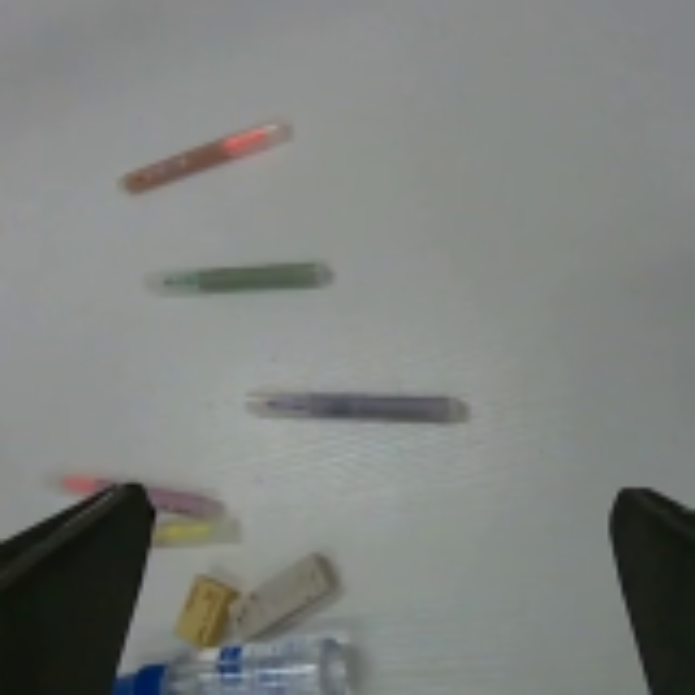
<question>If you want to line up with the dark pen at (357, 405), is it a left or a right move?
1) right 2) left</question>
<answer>2)</answer>
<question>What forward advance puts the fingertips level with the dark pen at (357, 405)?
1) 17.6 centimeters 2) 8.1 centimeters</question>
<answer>1)</answer>
